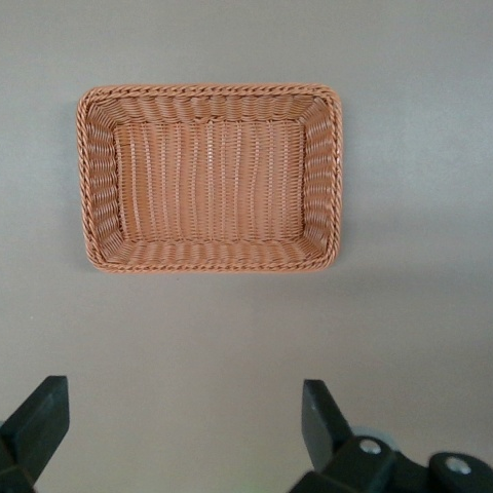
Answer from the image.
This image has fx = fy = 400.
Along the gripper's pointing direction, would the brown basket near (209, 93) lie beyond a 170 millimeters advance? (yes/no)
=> yes
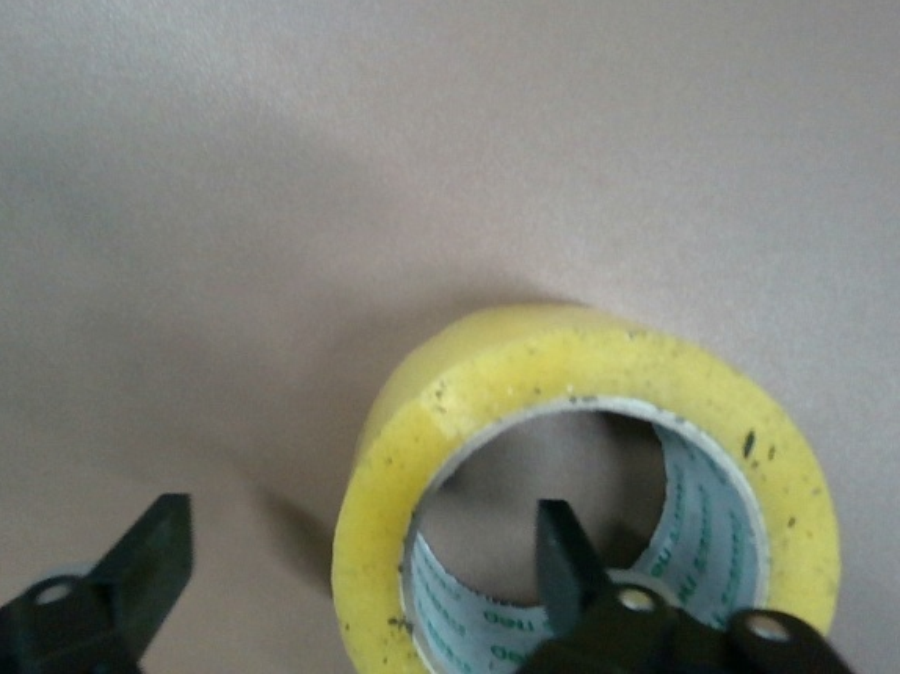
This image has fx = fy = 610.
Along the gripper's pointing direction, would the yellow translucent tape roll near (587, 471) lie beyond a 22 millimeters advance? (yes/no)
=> no
